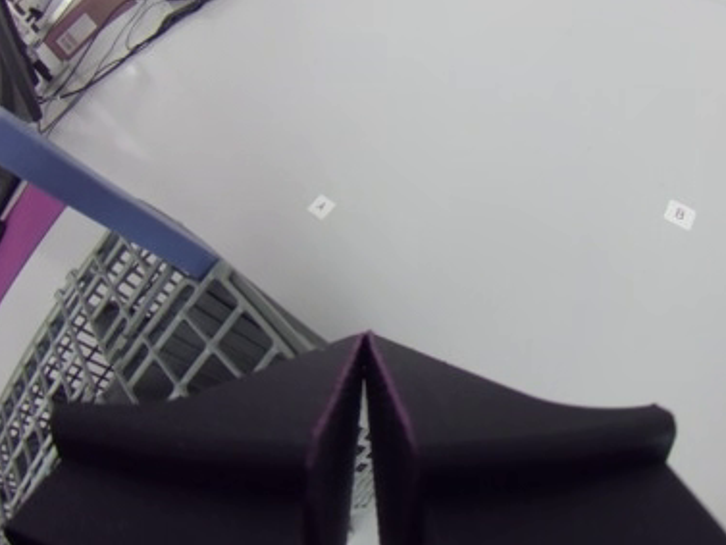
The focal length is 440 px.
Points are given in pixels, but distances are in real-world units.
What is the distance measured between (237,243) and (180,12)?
2.154ft

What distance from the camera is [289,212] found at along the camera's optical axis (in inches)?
12.41

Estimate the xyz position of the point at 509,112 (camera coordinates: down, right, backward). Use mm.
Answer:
(-110, 103, -280)

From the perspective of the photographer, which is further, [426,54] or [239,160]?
[239,160]

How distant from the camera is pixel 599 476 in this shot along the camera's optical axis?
41 millimetres

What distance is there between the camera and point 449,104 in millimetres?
305

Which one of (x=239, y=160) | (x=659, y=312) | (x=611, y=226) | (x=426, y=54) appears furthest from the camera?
(x=239, y=160)

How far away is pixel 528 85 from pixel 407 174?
0.12 m

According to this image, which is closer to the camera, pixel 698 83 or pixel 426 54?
pixel 698 83

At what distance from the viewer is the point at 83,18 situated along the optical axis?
1.47 m

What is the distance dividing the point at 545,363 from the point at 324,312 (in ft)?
0.43

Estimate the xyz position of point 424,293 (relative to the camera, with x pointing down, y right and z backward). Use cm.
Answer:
(1.2, 3.4, -24.4)

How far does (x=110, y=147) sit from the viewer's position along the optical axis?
519 millimetres

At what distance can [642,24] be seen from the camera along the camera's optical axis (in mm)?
269

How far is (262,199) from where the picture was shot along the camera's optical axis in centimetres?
33.4

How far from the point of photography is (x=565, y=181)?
23.9 cm

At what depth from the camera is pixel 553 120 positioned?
0.26m

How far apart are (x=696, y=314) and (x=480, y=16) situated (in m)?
0.32

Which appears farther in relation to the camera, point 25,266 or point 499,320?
point 25,266

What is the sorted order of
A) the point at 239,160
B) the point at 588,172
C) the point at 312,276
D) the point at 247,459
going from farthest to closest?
the point at 239,160 → the point at 312,276 → the point at 588,172 → the point at 247,459

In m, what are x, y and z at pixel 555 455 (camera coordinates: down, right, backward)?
(0.019, 0.020, -0.039)

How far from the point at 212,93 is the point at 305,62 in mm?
126

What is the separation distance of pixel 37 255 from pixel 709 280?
2.254ft
